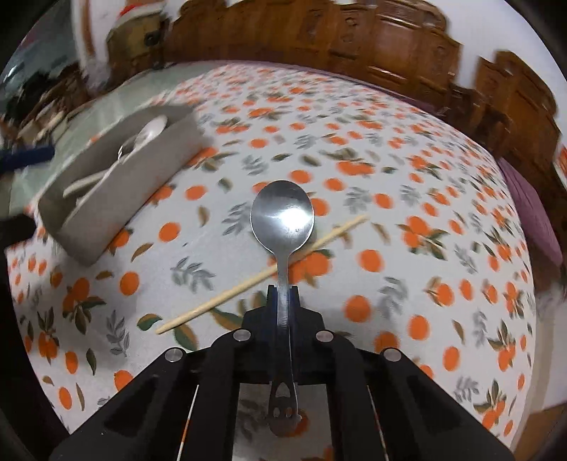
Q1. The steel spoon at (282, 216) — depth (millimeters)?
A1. Roughly 149 millimeters from the viewpoint.

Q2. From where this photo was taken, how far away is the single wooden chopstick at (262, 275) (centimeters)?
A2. The depth is 15.3 centimeters.

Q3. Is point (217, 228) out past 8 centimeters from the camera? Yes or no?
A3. yes

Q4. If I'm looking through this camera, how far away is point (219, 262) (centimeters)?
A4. About 15.9 centimeters from the camera.

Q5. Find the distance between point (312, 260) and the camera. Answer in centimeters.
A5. 16.3 centimeters.

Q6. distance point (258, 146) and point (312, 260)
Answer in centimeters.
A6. approx 15.8 centimeters

